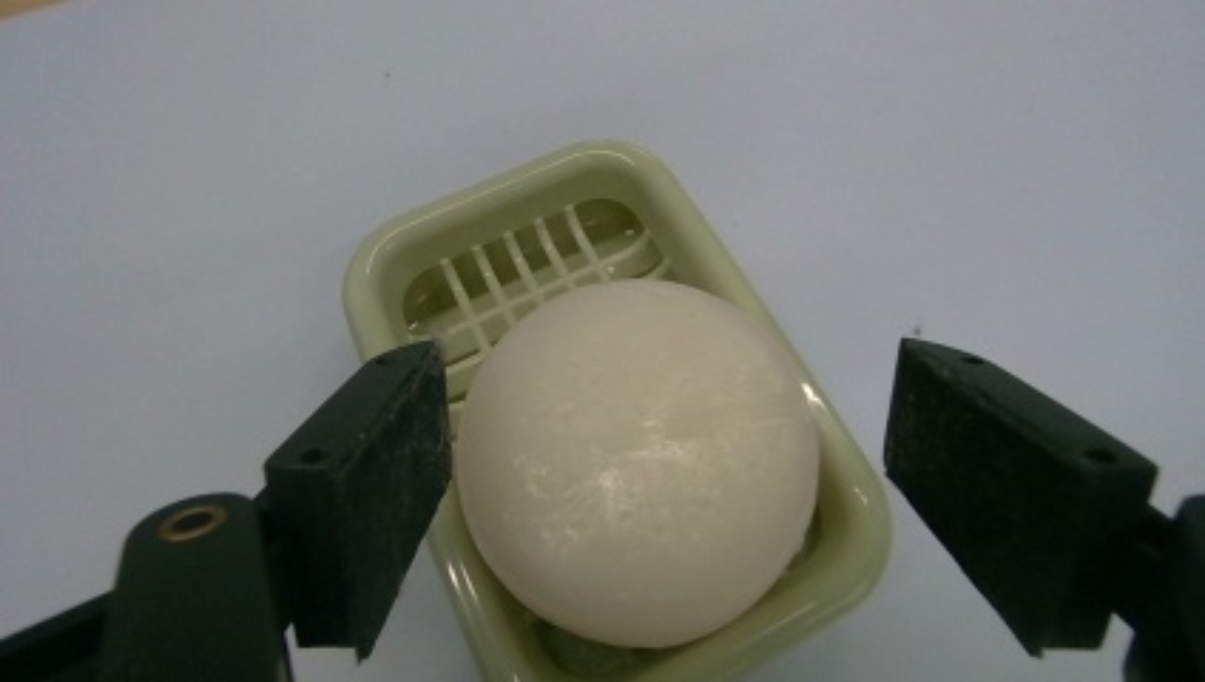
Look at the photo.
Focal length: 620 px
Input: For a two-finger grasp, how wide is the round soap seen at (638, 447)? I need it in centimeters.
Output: Around 6.2 centimeters across.
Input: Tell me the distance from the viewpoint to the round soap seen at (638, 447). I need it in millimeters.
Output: Around 104 millimeters.
